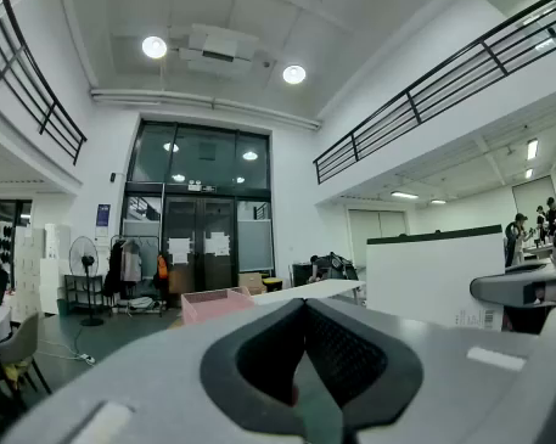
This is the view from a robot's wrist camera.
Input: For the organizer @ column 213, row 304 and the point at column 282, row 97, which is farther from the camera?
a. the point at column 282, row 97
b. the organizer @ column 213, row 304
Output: a
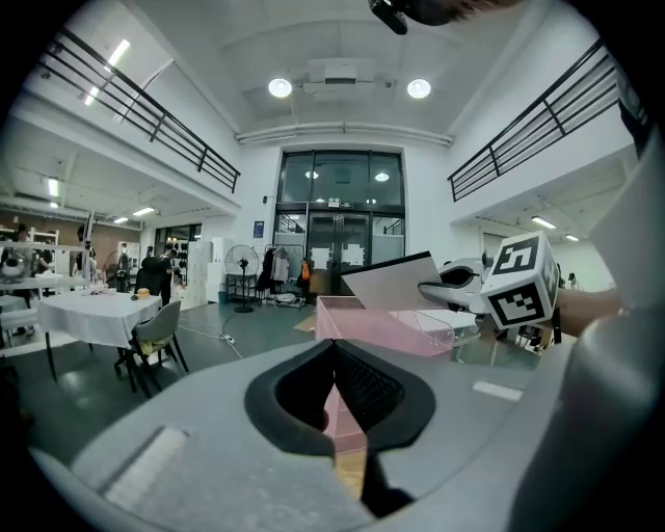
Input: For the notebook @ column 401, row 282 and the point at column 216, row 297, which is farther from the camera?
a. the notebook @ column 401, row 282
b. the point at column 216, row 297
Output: b
